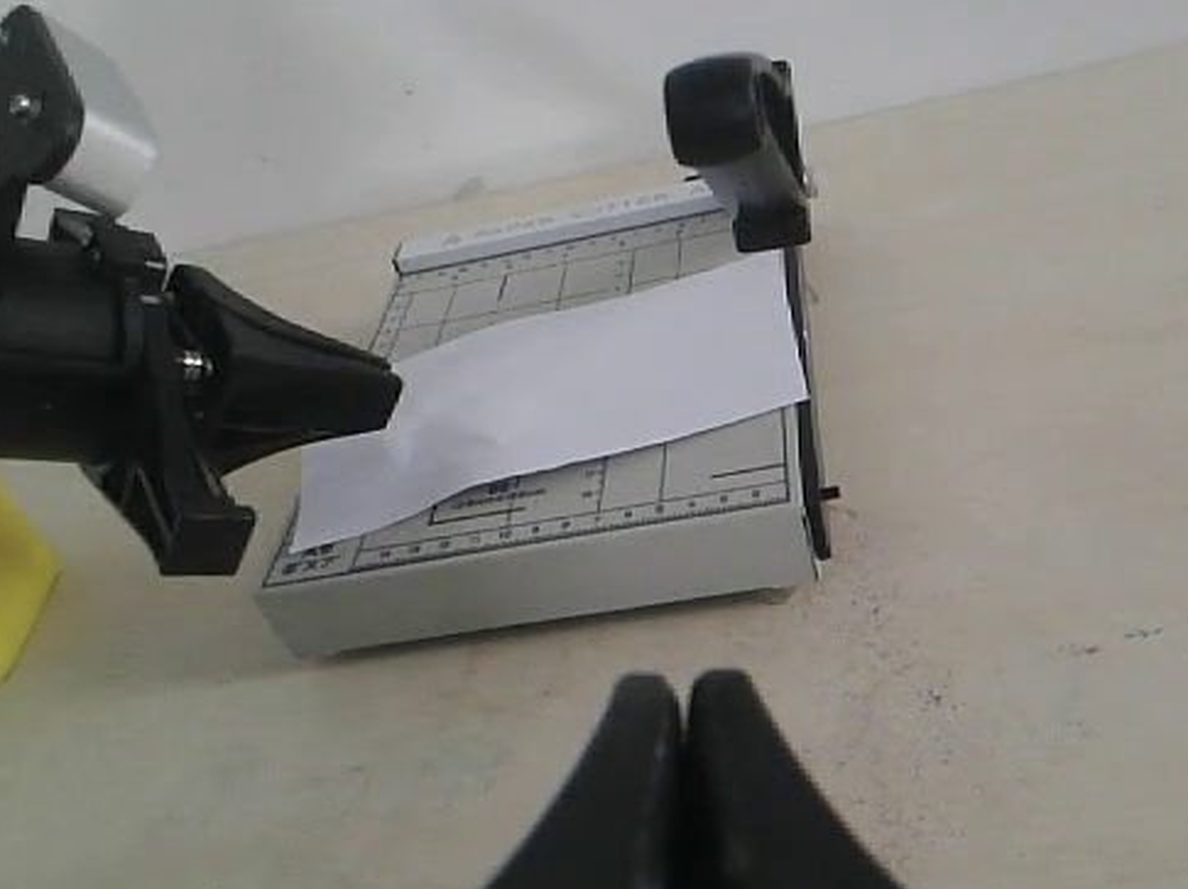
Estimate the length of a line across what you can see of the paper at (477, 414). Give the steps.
Real size ≈ 18.3 cm
Edge pixels: (301, 468), (789, 321)
Size in pixels = √((789 − 301)² + (468 − 321)²) = 510 px
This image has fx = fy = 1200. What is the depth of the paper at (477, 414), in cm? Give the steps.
Depth = focal length × real size ÷ size in pixels = 1200 × 18.3 ÷ 510 = 43.1 cm
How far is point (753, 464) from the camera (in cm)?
37.5
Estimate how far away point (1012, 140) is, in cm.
58.8
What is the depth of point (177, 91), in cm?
67.5
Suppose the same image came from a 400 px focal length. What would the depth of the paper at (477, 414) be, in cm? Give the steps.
Depth = focal length × real size ÷ size in pixels = 400 × 18.3 ÷ 510 = 14.4 cm
